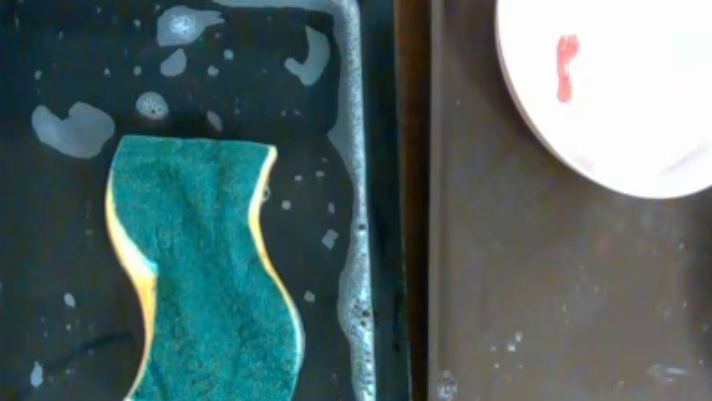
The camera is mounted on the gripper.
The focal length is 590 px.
The 3D distance between the spot at (x=28, y=235) and the spot at (x=163, y=13) comes to 12.1 cm.
The distance from the camera to the spot at (x=165, y=233) comes out to 26.5 cm.
distance from the spot at (x=103, y=6) to the spot at (x=120, y=360) is roughly 16.4 cm
Taking depth into account, the spot at (x=510, y=217) and the spot at (x=165, y=233) are 17.5 cm apart.
